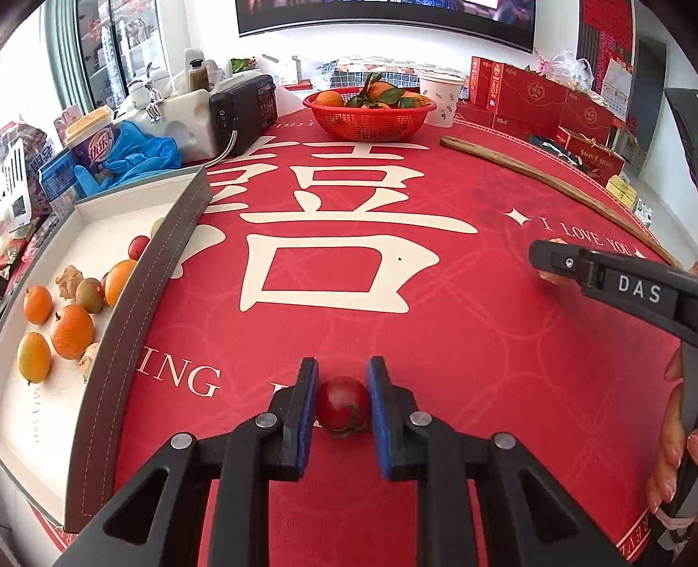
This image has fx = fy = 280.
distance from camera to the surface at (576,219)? 22.1 cm
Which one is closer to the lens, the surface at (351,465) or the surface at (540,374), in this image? the surface at (351,465)
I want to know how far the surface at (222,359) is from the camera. 13.2 cm
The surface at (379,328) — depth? 14.4 cm
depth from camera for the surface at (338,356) 13.4 cm
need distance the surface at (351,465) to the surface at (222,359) 8.4 cm
